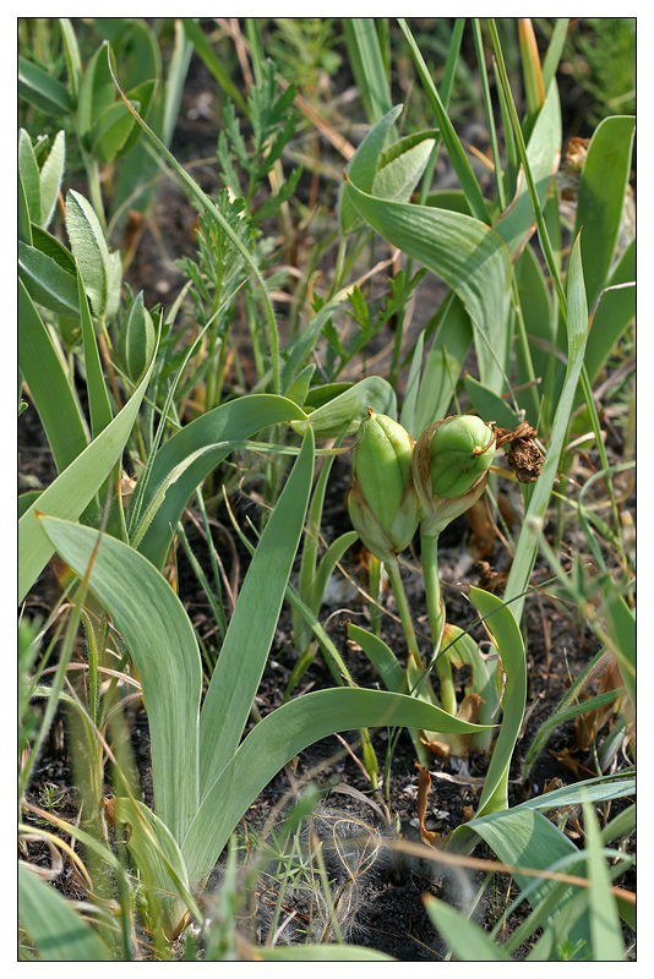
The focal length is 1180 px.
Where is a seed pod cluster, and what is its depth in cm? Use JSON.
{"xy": [415, 479], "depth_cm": 37.7}
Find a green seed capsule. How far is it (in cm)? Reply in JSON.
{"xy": [383, 487], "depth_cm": 37.8}
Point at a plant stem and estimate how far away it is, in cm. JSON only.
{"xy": [437, 619], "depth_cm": 41.7}
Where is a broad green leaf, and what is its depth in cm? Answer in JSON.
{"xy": [556, 437], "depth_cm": 38.5}
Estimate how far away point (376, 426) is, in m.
0.376
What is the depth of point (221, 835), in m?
0.375
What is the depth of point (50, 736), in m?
0.448
